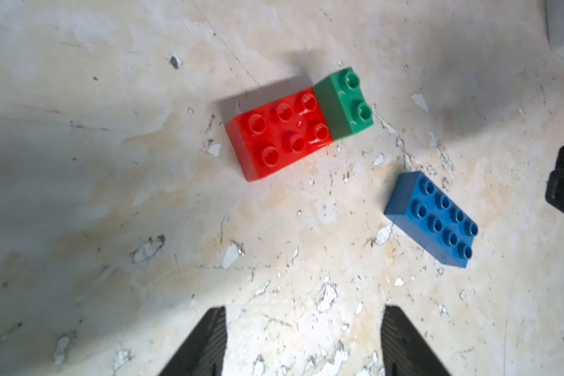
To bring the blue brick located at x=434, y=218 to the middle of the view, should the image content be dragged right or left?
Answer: Left.
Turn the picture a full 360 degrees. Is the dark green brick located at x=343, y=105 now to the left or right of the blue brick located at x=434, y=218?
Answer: Left.
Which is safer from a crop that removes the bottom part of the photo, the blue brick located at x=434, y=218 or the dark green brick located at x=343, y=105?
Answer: The dark green brick.
